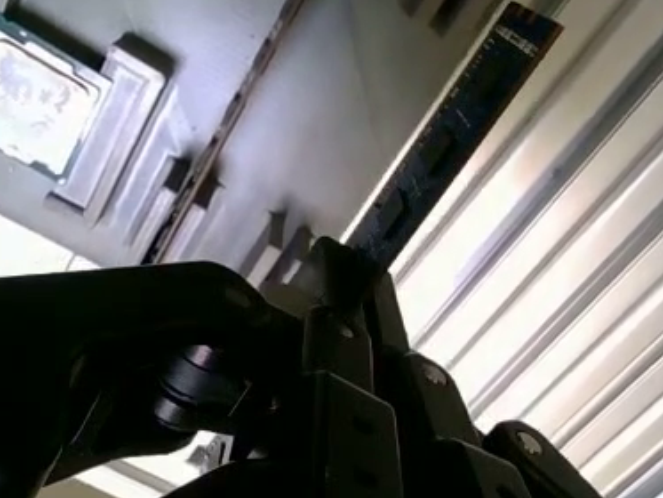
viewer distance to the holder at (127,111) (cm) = 21.2
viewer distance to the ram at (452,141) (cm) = 14.2
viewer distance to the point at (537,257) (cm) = 25.2
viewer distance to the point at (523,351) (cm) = 26.9
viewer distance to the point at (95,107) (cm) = 21.1
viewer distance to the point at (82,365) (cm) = 8.6
